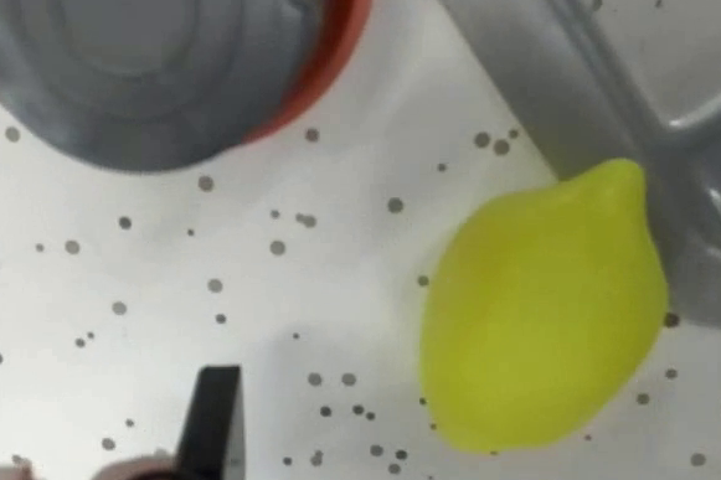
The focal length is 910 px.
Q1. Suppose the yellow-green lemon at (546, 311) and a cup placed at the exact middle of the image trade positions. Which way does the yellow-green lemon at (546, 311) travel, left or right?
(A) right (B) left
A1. B

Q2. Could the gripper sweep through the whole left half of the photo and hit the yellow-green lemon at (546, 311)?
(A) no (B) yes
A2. A

